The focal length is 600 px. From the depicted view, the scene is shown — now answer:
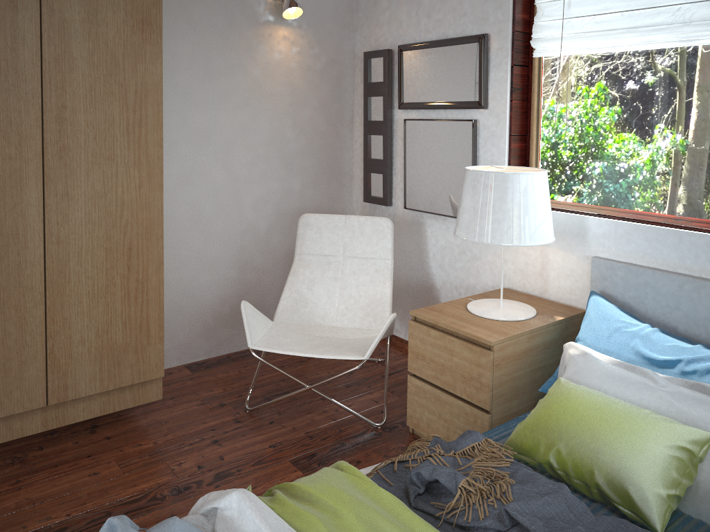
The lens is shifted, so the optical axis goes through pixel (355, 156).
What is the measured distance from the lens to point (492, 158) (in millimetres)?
2915

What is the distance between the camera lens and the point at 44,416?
88.5 inches

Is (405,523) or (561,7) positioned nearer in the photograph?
(405,523)

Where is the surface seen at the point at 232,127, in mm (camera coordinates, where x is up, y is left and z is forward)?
(154, 660, 3264)

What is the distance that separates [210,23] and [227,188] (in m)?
0.88

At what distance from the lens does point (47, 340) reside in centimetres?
221

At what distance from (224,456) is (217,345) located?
1004 millimetres

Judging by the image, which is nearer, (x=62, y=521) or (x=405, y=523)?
(x=405, y=523)

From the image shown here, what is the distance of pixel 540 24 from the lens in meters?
2.80

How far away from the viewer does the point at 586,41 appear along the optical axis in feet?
8.54

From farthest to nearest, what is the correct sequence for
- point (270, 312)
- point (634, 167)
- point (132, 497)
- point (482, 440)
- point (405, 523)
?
point (270, 312)
point (634, 167)
point (132, 497)
point (482, 440)
point (405, 523)

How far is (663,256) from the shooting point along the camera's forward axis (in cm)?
228

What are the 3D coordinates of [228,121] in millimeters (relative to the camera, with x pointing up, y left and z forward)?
(187, 679, 3248)

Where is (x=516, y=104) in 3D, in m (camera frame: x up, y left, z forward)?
(0.25, -0.76, 2.86)

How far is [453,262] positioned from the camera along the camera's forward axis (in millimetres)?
3134

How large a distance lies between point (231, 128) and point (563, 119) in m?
1.69

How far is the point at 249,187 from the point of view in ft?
11.0

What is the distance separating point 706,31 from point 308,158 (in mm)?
2119

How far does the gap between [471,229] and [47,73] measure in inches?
65.8

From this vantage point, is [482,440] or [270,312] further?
[270,312]

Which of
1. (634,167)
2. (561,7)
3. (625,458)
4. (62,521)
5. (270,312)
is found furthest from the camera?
(270,312)

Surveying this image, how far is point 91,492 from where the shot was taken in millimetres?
2082

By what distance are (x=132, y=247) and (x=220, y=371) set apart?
1.04 meters
